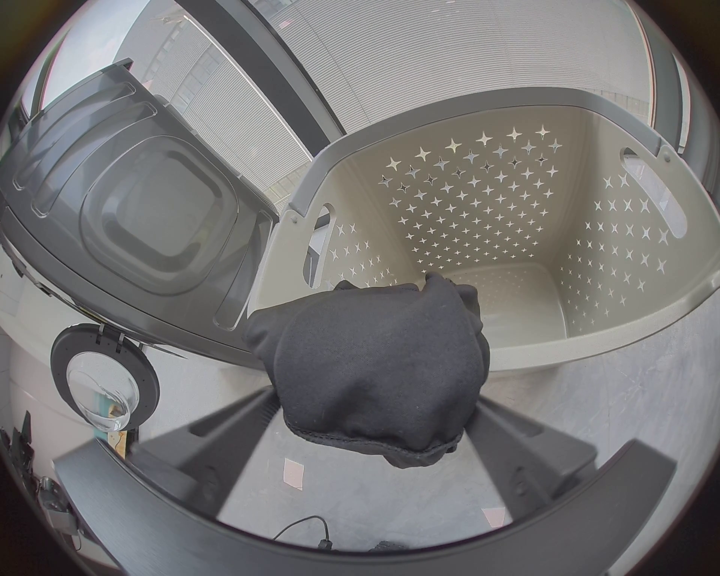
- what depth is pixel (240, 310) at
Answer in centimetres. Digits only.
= 34.4
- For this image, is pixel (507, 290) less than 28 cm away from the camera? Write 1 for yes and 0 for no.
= 0
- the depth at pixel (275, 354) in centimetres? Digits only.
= 8.1
